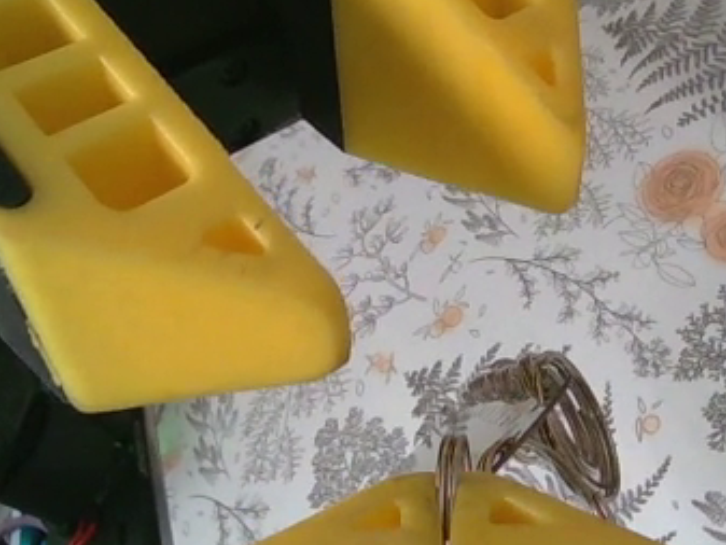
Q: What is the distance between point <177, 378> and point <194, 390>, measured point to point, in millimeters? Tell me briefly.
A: The 3D distance between point <177, 378> and point <194, 390> comes to 3mm.
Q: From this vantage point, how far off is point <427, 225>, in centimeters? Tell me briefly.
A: The distance from the camera to point <427, 225> is 47.9cm.
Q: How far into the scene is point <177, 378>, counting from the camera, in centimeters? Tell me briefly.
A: Point <177, 378> is at a depth of 10.2cm.
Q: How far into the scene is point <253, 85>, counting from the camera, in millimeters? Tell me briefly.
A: The camera sees point <253, 85> at a depth of 165mm.
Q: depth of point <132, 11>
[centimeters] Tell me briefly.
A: Point <132, 11> lies at roughly 14.3cm from the camera.
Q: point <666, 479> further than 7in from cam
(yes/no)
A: Yes.
